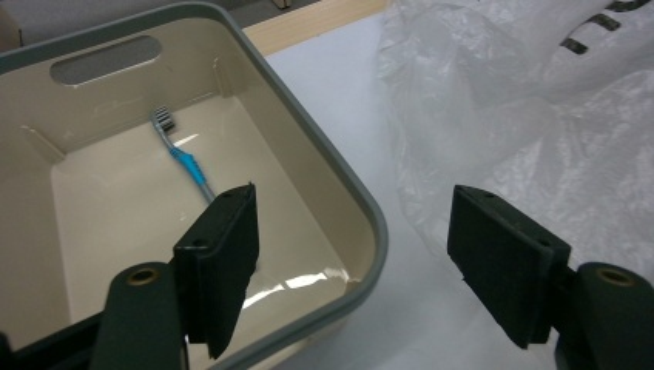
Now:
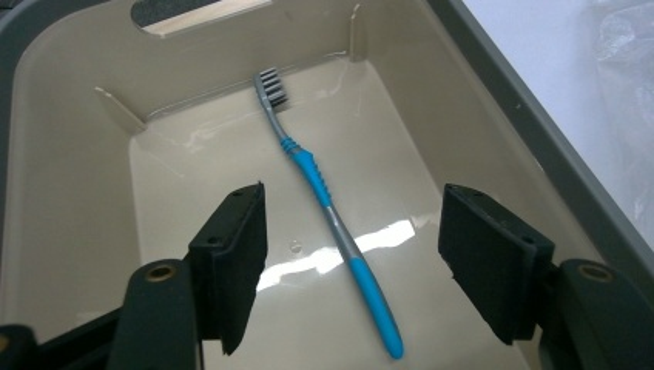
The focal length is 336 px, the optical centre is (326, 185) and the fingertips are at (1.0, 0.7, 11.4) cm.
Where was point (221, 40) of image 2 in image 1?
[121, 88]
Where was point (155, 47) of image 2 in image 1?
[69, 94]
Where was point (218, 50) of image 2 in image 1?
[119, 95]
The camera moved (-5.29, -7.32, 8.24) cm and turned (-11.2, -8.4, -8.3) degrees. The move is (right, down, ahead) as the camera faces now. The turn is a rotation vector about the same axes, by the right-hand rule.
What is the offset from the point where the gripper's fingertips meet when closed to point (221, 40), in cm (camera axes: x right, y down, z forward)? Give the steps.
Same point in image 1: (121, 88)
Lens distortion: small
Corrected for the turn = (121, 88) rotated by (11.2, 8.4, 8.3) degrees = (190, -4)
Shift in y = -4 - 40 = -44 px
Pixels from centre = -4 - 185 = -189 px
Depth = (focal length * move down - pixels from centre * move ahead) / shift = (336 * (-7.32) - (-189) * 8.24) / (-44) = (-2459.52 - (-1557.36)) / (-44) = -902.16 / (-44) = 20.5 cm
Right of the camera = (x - centre x) * depth / focal length = (221 - 326) * 20.5 / 336 = -6.4 cm
Down from the camera = (y - centre y) * depth / focal length = (40 - 185) * 20.5 / 336 = -8.8 cm
From the fingertips = (right, down, depth) - fingertips = (-6.4, -8.8, 20.5) - (1.0, 0.7, 11.4) = (-7.4, -9.5, 9.1) cm
Would closing now pinch that exact spot? no
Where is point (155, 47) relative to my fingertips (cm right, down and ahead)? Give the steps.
Same point in image 1: (69, 94)
Lens distortion: small
Corrected for the turn = (69, 94) rotated by (11.2, 8.4, 8.3) degrees = (142, -2)
Shift in y = -2 - 47 = -49 px
Pixels from centre = -2 - 185 = -187 px
Depth = (focal length * move down - pixels from centre * move ahead) / shift = (336 * (-7.32) - (-187) * 8.24) / (-49) = (-2459.52 - (-1540.88)) / (-49) = -918.64 / (-49) = 18.7 cm
Right of the camera: about -9.6 cm
Down from the camera: about -7.8 cm
From the fingertips = (right, down, depth) - fingertips = (-9.6, -7.8, 18.7) - (1.0, 0.7, 11.4) = (-10.6, -8.5, 7.3) cm
Would closing now pinch that exact spot? no
